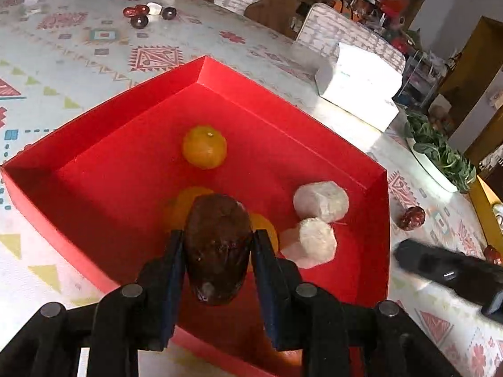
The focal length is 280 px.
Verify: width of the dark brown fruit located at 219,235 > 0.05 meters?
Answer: No
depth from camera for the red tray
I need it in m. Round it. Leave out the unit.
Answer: 0.16
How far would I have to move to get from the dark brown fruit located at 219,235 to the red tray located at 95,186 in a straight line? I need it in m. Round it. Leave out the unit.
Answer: 0.10
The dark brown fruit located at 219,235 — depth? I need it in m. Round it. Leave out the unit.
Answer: 0.10
